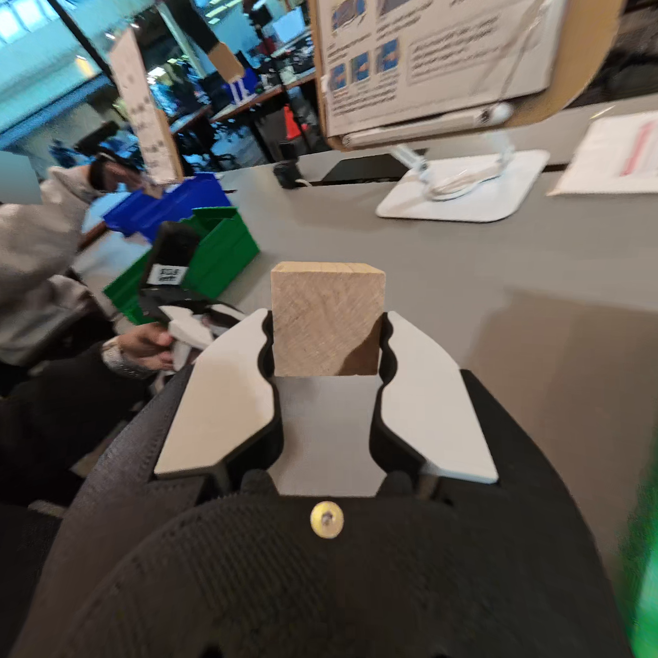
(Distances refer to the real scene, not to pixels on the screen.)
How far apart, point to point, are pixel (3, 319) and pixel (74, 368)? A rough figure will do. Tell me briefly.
Straight-line distance, pixel (3, 319) to pixel (74, 368): 0.77 meters.

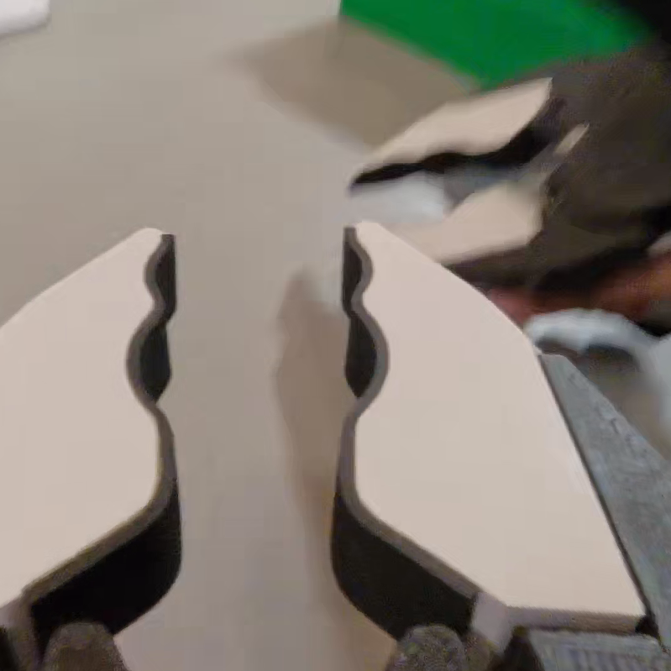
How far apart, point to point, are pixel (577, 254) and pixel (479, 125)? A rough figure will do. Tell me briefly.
Straight-line distance, pixel (577, 254) to pixel (479, 125): 0.08 meters.

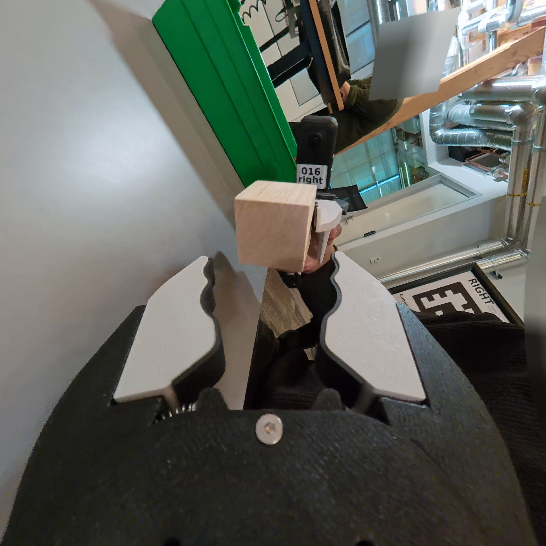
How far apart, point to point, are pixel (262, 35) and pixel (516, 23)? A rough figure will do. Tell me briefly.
Straight-line distance, pixel (262, 35) to pixel (516, 23): 4.13 meters.

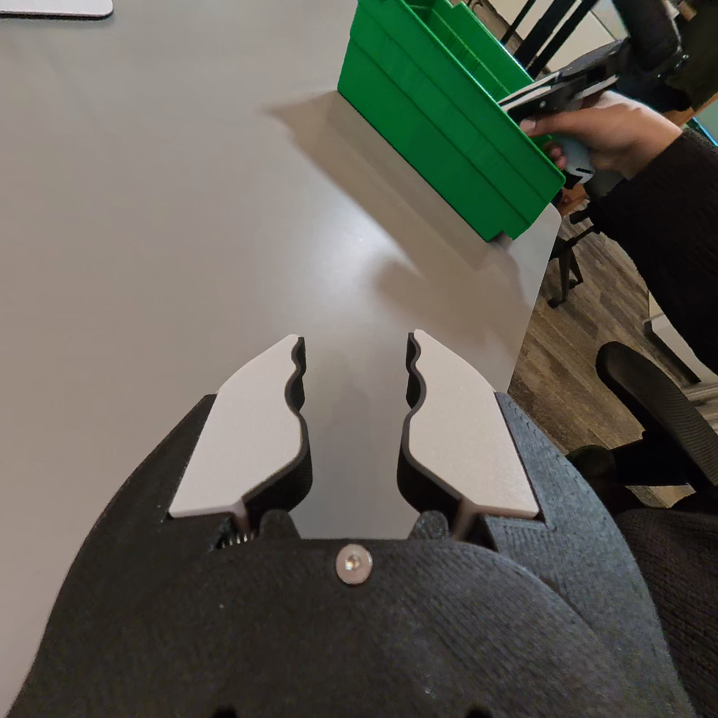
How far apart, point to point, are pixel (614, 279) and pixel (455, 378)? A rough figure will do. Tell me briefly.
Straight-line distance, pixel (614, 279) to pixel (455, 378): 3.48 meters.

